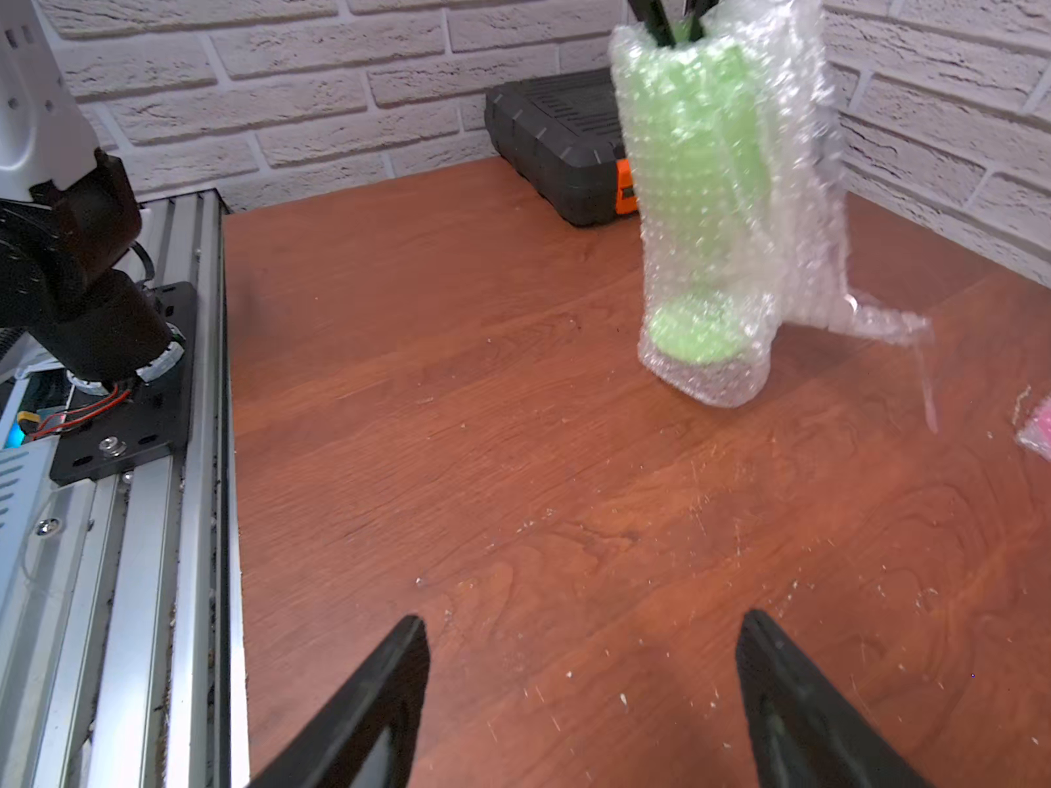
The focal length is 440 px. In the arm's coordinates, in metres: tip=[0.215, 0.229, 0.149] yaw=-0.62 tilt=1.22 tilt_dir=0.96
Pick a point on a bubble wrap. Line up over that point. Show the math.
Bubble wrap: pixel (727, 102)
Spot straight below the gripper: (592, 737)
Error right in the picture ≈ 0.059 m
Error up in the picture ≈ 0.183 m
Picture right, in the arm's axes = (cos(yaw), sin(yaw)) = (cos(-0.62), sin(-0.62)) = (0.814, -0.581)
Picture up, in the arm's axes = (-sin(yaw), cos(yaw)) = (0.581, 0.814)
Move = error right × picture right + error up × picture up = 0.059 × (0.814, -0.581) + 0.183 × (0.581, 0.814) = (0.154, 0.115) m
Target = tip + move = (0.215, 0.229) + (0.154, 0.115) = (0.369, 0.344) m
Distance to move = √(0.154² + 0.115²) = 0.192 m
Lined up already (within 0.02 m)? 0.192 ≥ 0.02, so no
